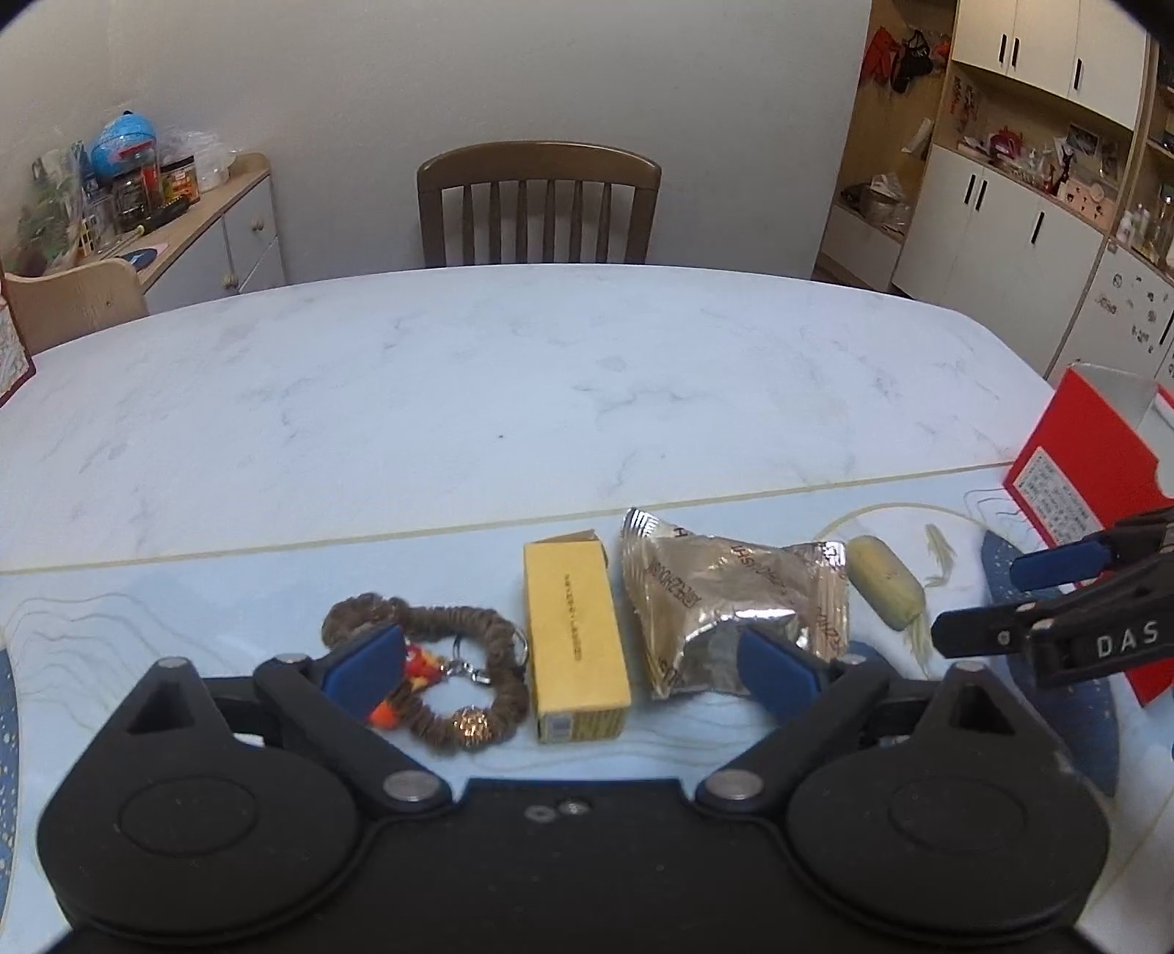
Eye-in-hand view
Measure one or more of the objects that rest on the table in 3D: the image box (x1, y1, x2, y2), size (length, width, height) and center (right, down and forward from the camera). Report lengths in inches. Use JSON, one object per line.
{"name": "yellow box", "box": [524, 534, 631, 743], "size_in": [2.8, 1.2, 1.3], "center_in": [-0.3, 2.4, 7.7]}

